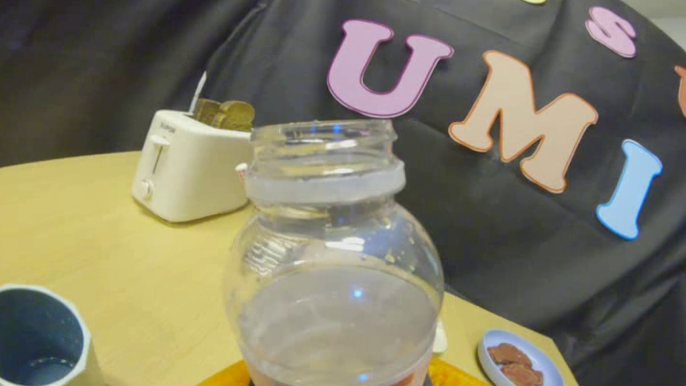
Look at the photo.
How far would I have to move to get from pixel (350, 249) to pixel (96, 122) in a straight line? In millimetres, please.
912 mm.
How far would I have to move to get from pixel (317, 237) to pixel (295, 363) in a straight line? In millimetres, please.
39 mm.
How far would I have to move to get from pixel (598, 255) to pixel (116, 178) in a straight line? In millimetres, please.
1091 mm.
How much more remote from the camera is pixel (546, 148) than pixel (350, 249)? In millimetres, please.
560 mm.
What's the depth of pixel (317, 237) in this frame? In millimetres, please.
77 mm.
